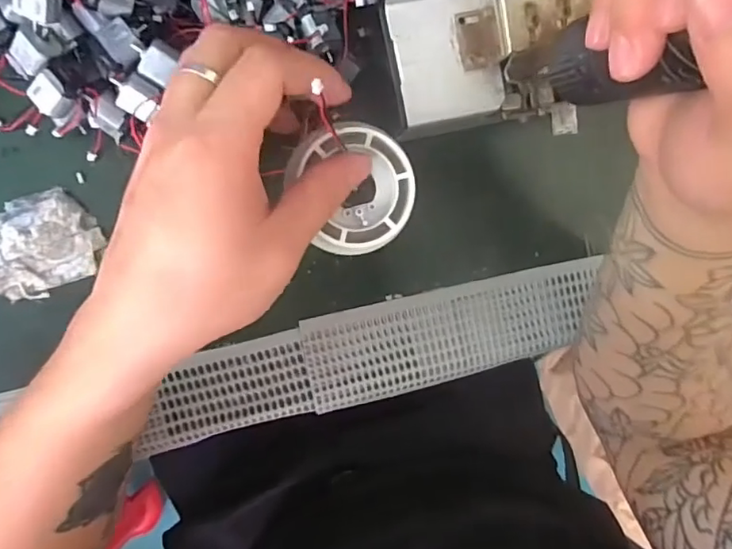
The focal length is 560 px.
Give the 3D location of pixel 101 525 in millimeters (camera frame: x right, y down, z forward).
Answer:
(-135, 129, 293)

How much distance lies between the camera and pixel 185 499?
51.3cm

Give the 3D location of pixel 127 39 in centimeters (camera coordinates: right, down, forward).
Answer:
(-11.5, -11.4, 27.7)

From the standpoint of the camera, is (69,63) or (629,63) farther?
(69,63)

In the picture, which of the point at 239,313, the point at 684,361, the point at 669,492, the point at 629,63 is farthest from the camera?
the point at 669,492

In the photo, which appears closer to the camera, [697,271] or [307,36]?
[697,271]

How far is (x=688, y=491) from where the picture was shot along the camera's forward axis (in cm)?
29.4

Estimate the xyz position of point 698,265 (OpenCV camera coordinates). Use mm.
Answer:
(139, -4, 226)

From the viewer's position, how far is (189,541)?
0.463 m

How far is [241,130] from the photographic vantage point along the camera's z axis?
201mm

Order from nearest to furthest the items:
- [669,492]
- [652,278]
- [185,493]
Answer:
1. [652,278]
2. [669,492]
3. [185,493]

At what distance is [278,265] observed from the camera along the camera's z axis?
0.221m

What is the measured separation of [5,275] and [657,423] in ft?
1.239

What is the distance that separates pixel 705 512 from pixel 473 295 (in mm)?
170

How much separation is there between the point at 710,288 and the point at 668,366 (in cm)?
6.3

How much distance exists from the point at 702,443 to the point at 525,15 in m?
0.255

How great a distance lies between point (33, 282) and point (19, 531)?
0.446ft

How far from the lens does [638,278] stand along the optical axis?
9.91 inches

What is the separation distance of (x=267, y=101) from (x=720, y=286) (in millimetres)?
201

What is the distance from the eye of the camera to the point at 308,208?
22.9cm

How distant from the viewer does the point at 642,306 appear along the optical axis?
26.0 centimetres

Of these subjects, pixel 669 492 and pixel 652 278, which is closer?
pixel 652 278

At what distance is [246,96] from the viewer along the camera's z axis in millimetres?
204
